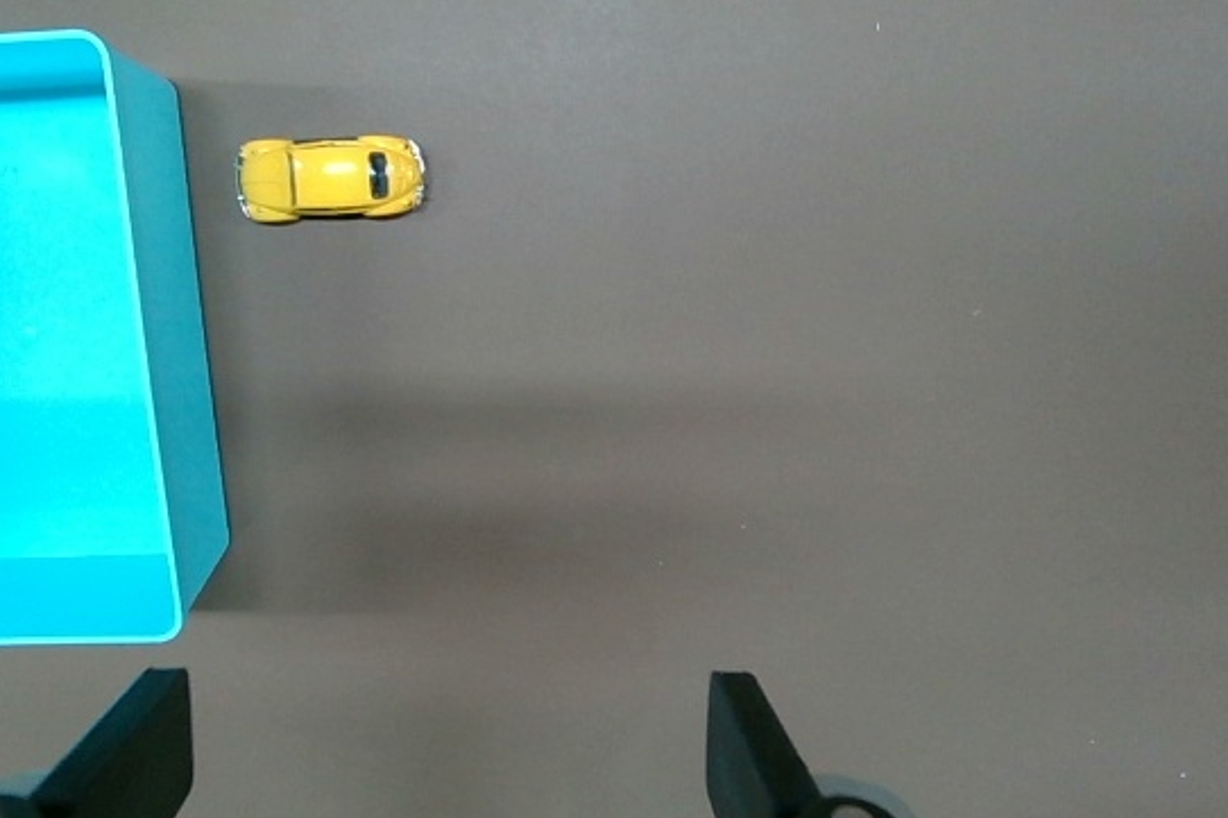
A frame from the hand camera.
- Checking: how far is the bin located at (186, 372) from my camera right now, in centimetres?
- About 50.0 centimetres
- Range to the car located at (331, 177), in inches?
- About 19.8 inches
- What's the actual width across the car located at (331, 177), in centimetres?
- About 4.4 centimetres
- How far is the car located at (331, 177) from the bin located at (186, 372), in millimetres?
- About 139 millimetres
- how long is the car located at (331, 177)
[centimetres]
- About 11.0 centimetres
